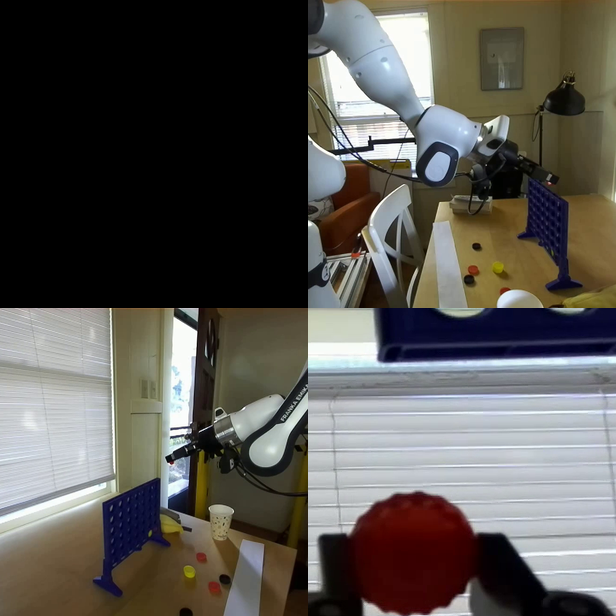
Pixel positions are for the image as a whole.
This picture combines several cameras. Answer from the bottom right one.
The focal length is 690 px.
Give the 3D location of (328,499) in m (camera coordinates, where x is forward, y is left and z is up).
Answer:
(0.753, 0.146, -0.041)

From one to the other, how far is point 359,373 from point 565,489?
0.28 metres

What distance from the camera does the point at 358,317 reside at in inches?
32.56

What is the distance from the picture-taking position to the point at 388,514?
0.528 feet

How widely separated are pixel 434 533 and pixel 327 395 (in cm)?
63.4

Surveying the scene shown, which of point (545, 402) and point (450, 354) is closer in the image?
point (450, 354)

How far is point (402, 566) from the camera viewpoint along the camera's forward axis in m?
0.16

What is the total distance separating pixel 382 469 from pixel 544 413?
21.2cm

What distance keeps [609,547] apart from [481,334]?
67.2 cm

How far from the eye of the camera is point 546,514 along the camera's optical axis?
2.767ft

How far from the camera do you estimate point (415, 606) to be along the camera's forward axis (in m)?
0.17

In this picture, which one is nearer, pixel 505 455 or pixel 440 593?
pixel 440 593

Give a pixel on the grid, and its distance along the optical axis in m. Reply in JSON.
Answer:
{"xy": [532, 327], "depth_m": 0.231}

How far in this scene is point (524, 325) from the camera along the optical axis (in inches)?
9.06

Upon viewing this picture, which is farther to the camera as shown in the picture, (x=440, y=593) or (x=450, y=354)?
(x=450, y=354)

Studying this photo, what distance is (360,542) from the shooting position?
0.527 feet

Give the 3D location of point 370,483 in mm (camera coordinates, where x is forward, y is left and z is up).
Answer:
(774, 103, -24)

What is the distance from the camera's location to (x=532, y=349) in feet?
0.78
